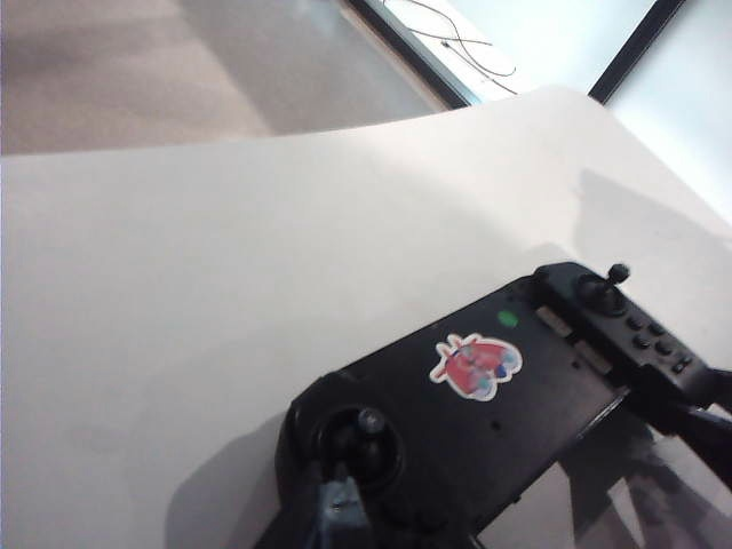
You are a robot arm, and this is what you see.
Input: Find the red sticker. Give the pixel, then the depth in m.
Output: (478, 364), 0.245m
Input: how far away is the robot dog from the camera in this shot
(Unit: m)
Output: Can't see any robot dog
